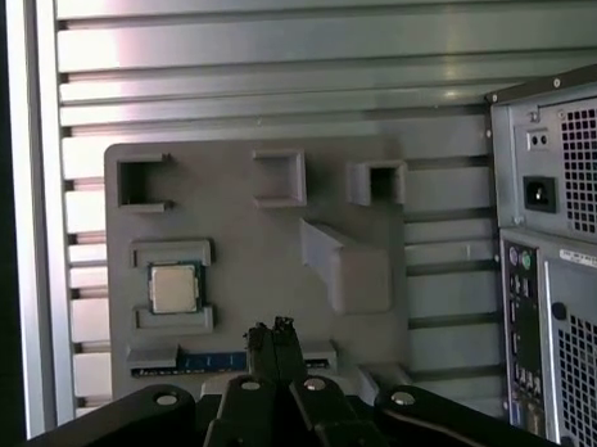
- Would a 0.6 in slot accommodate the small square cpu widthwise? Yes or no?
- no
- What distance is the small square cpu from the camera at (inches)?
- The camera is separated from the small square cpu by 14.0 in.
- How far back from the lens is the gray fixture plate at pixel (258, 279) (inches)?
- The z-distance from the camera to the gray fixture plate at pixel (258, 279) is 14.6 in.
- Next, the distance between the gray fixture plate at pixel (258, 279) and the small square cpu at pixel (175, 292). (Unit: inches)
- As the crow flies, the gray fixture plate at pixel (258, 279) to the small square cpu at pixel (175, 292) is 2.4 in.
